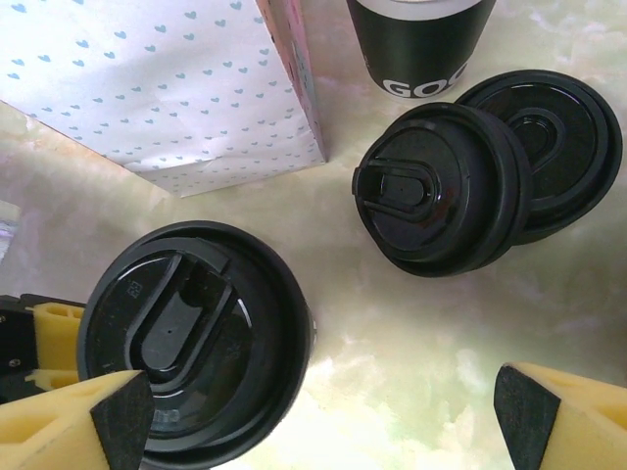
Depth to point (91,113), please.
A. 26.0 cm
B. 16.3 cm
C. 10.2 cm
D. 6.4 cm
B
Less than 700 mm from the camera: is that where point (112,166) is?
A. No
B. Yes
B
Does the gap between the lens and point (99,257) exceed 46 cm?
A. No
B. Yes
A
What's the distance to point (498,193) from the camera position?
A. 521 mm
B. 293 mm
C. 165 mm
C
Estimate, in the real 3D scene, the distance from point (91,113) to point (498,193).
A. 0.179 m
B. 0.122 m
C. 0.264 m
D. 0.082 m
A
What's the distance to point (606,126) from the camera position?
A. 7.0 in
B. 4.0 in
A
